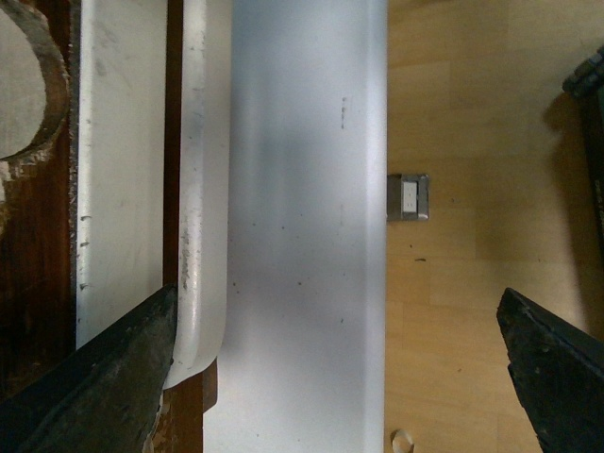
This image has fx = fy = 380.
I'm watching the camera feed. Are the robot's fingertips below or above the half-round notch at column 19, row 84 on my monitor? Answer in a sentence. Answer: In the picture, the robot's fingertips are below the half-round notch at column 19, row 84.
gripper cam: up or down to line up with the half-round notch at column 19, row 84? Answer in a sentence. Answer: The gripper should go up.
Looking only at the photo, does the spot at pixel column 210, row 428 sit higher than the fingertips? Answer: No.
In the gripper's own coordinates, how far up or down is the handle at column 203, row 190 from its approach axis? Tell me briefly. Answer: 2.5 cm up in the wrist view.
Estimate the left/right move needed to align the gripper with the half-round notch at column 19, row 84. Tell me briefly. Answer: Around 8.2 cm left.
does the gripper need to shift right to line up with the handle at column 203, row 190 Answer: No.
